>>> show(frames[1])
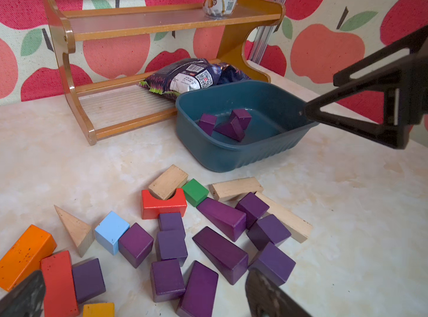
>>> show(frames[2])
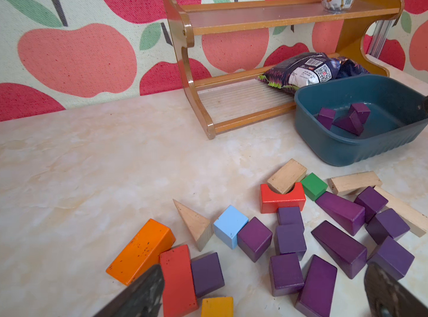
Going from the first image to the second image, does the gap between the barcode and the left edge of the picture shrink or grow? Grow
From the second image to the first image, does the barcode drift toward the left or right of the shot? Left
